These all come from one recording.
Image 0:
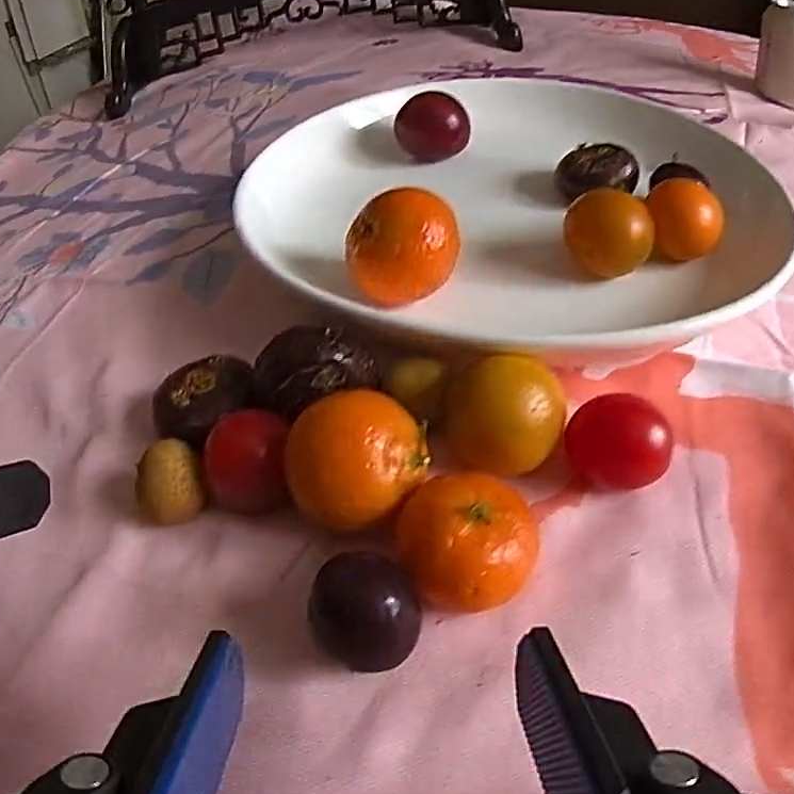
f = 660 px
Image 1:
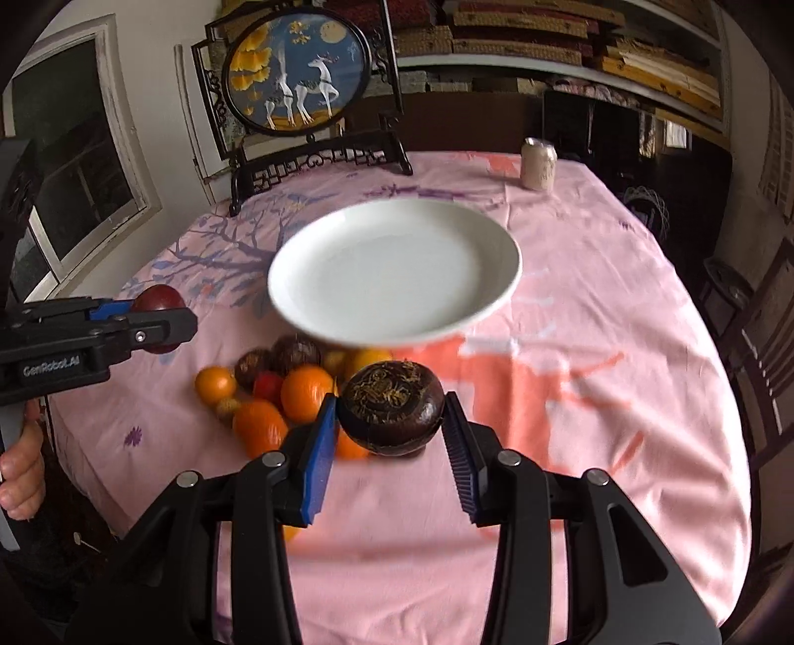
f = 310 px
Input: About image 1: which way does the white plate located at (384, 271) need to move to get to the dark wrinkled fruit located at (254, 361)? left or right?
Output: left
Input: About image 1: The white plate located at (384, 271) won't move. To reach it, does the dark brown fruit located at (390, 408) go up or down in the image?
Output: up
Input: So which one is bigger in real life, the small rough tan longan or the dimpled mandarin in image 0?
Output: dimpled mandarin
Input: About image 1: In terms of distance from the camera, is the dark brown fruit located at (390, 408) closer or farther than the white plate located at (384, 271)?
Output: closer
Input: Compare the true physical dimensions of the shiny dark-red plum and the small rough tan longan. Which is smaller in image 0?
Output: small rough tan longan
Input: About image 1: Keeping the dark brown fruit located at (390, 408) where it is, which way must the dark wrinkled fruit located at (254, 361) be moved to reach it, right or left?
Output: right
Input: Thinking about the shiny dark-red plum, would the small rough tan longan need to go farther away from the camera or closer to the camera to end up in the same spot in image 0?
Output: farther
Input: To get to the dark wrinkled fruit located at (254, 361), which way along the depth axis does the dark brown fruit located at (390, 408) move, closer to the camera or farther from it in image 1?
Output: farther
